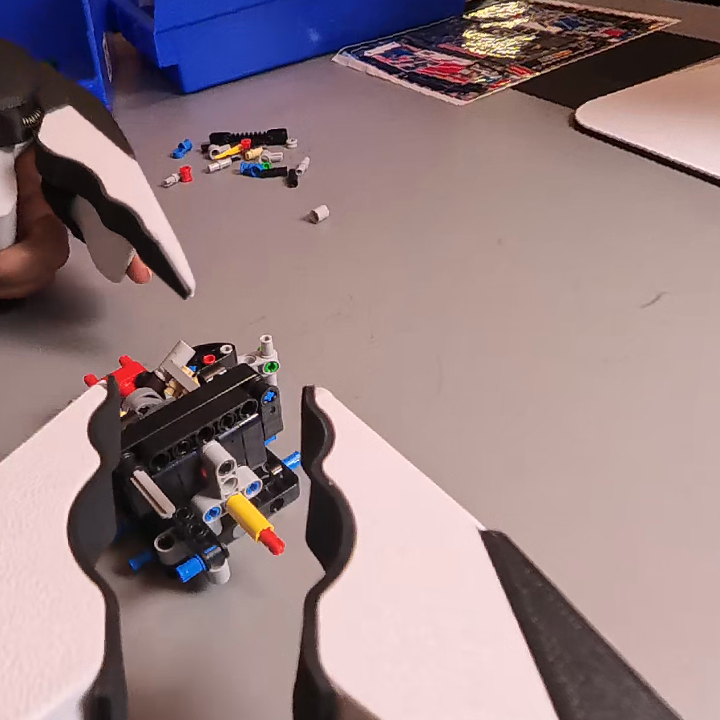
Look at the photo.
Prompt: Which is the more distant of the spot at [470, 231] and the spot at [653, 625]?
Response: spot at [470, 231]

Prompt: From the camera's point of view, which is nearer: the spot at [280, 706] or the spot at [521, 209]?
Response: spot at [280, 706]

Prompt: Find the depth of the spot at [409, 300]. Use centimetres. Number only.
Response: 31.6

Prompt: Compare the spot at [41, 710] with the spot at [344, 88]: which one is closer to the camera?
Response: spot at [41, 710]

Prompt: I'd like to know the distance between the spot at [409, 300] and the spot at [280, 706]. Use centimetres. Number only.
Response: 19.7

